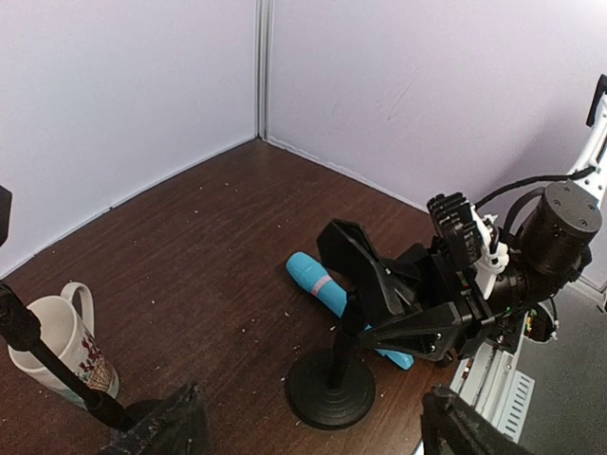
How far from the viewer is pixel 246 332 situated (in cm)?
42.1

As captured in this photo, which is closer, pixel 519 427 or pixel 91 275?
pixel 519 427

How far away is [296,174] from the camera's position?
741mm

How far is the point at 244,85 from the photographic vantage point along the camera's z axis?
792 mm

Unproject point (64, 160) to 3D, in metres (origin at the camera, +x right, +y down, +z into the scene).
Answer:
(-0.487, -0.151, 0.490)

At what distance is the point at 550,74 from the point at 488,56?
4.88 inches

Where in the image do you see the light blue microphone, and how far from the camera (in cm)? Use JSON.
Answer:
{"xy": [318, 282], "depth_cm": 45.2}

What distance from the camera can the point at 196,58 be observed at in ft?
2.079

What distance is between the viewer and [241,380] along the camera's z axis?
0.367 meters

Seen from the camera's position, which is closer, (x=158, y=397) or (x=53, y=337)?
(x=53, y=337)

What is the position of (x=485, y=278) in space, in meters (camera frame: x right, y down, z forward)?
(0.131, 0.031, 0.216)

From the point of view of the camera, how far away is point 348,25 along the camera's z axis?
61.0 centimetres

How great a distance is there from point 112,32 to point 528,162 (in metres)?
0.863

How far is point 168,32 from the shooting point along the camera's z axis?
0.541 m

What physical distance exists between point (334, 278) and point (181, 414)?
0.438m

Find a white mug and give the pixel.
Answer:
(57, 346)

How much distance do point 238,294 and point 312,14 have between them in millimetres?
656

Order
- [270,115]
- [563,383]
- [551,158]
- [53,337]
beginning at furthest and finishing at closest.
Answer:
1. [270,115]
2. [551,158]
3. [563,383]
4. [53,337]

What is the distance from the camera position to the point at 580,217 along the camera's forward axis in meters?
0.183
